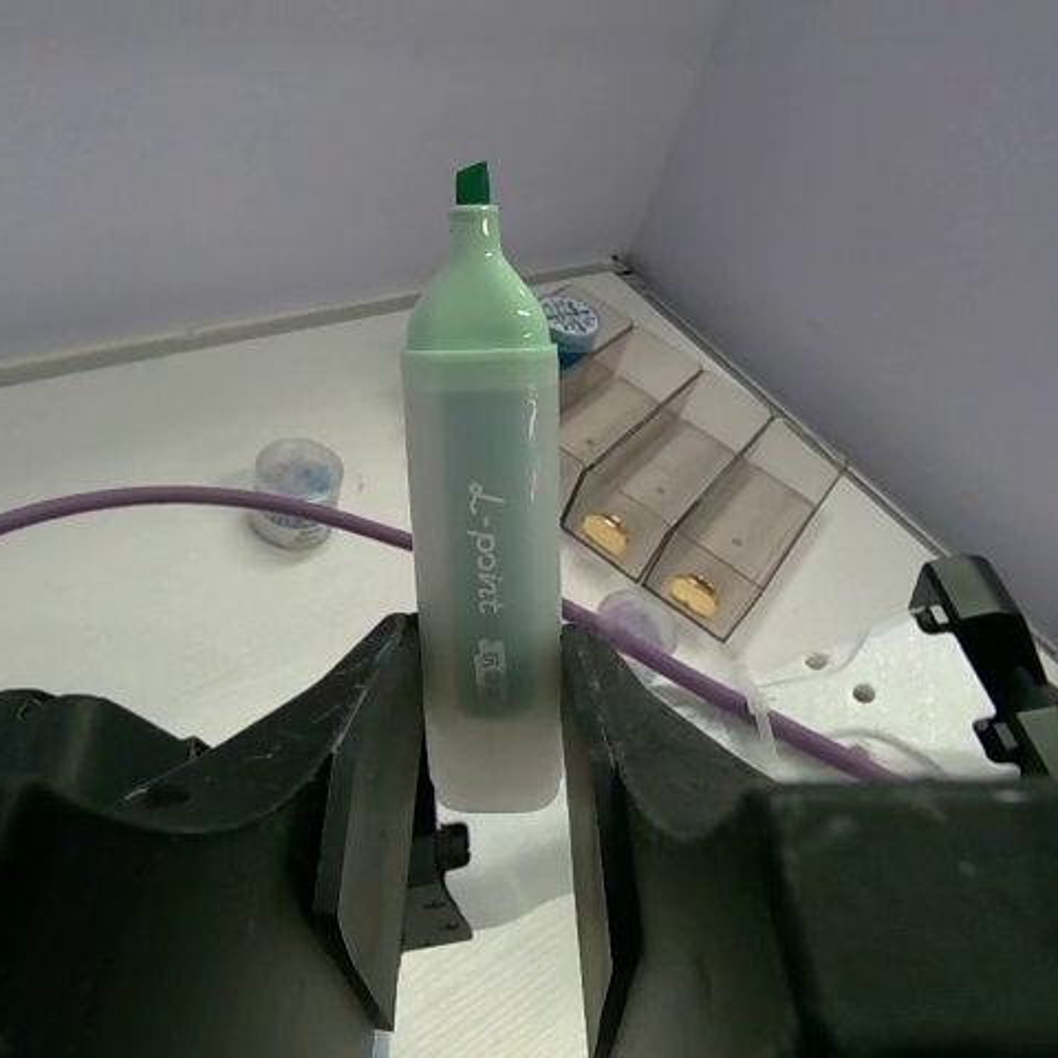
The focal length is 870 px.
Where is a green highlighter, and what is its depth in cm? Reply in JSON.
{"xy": [479, 362], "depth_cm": 12.5}
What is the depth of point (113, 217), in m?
0.634
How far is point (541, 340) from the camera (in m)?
0.128
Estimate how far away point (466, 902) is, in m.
0.263
